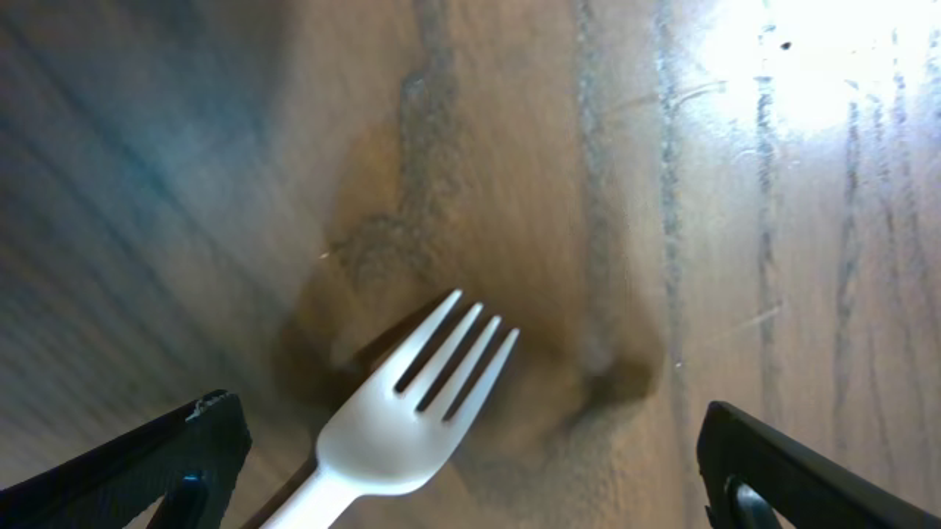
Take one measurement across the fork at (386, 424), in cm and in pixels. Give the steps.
True size ≈ 2.5 cm
Edges: (354, 394), (436, 471)
Apparent size = √((436 - 354)² + (471 - 394)²) = 112 px
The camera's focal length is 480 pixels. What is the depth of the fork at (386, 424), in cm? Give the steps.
Distance from the camera = focal length × true size / apparent size = 480 × 2.5 / 112 = 10.7 cm
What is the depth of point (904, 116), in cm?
8.3
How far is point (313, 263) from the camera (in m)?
0.094
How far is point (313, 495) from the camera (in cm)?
11.5
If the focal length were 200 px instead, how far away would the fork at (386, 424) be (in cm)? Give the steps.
Distance from the camera = focal length × true size / apparent size = 200 × 2.5 / 112 = 4.5 cm
